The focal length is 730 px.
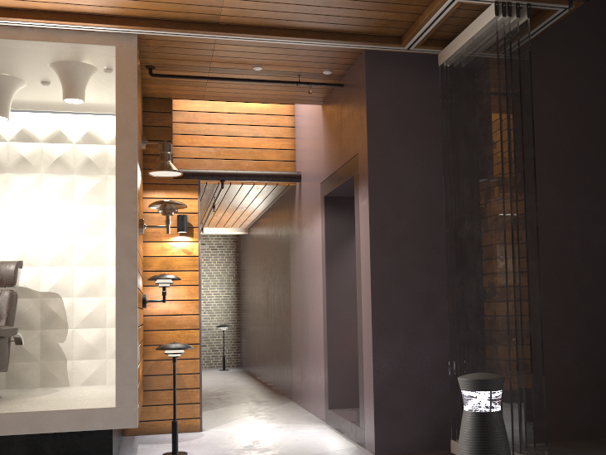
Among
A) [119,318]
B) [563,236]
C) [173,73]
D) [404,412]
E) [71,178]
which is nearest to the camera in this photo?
[119,318]

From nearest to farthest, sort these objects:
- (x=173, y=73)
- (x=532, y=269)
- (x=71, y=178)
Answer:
(x=532, y=269), (x=173, y=73), (x=71, y=178)

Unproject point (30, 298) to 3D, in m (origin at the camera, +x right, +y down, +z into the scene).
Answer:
(-2.36, 0.62, 6.47)

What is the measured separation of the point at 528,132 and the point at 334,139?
2331mm

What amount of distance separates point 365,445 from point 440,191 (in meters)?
2.05

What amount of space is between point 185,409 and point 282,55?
324cm

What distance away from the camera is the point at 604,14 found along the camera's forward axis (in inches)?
241

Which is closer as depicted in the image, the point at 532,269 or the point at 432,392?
the point at 532,269

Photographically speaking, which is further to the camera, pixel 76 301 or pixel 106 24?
pixel 76 301

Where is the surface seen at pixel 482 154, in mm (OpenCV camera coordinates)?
(1177, -478, 4779)

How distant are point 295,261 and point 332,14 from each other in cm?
403

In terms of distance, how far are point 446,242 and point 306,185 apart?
2.80 metres

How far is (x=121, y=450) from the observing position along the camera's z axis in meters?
5.86

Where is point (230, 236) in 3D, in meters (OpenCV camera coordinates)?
(-1.44, 0.19, 14.78)

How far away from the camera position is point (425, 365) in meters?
5.48

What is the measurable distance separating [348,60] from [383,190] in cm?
113

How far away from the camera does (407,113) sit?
18.6ft

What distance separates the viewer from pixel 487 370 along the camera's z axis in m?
4.66

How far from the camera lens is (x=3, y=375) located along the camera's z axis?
636cm

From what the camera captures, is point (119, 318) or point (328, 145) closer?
point (119, 318)

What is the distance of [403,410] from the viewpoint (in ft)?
17.8

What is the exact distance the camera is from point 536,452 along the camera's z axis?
4333 mm

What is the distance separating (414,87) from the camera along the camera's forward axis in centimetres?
572
